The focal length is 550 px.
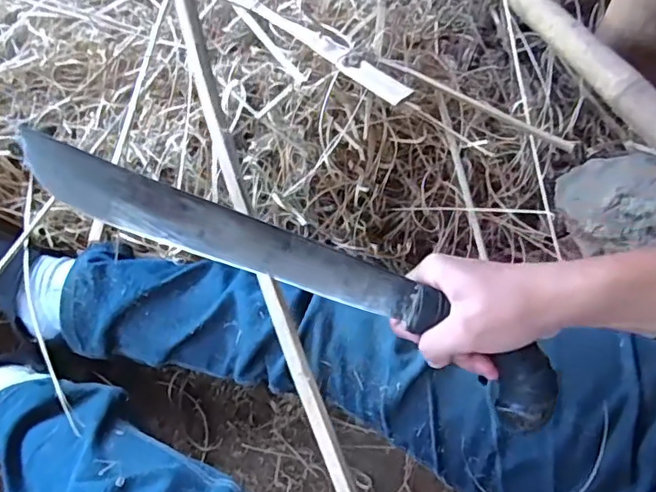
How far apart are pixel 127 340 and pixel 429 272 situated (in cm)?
39.4

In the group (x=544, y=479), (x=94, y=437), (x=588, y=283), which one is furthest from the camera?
(x=94, y=437)

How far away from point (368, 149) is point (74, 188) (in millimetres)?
432

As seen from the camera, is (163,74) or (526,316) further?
(163,74)

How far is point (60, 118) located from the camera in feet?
2.178

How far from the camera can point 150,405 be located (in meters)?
0.671

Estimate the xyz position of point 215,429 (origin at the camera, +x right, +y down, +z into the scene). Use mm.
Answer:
(-136, 221, 662)

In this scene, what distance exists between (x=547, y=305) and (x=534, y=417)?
87 millimetres

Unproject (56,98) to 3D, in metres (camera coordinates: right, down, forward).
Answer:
(-0.339, -0.185, 0.675)

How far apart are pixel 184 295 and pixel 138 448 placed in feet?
0.504

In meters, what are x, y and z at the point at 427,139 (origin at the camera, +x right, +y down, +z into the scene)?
(0.130, -0.140, 0.731)

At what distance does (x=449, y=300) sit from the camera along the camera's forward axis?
0.367m

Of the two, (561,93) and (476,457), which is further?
(561,93)

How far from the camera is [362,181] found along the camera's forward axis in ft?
2.260

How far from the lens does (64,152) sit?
339 mm

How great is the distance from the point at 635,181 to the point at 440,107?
25.2cm

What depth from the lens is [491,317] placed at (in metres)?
0.345

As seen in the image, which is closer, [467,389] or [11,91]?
[467,389]

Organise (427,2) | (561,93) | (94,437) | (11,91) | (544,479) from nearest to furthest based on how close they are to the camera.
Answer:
(544,479)
(94,437)
(11,91)
(561,93)
(427,2)

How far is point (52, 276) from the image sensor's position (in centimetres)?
62.4

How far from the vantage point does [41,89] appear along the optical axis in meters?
0.680

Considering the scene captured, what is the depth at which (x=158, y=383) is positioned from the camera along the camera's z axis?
2.248 feet

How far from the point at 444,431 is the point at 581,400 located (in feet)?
0.354
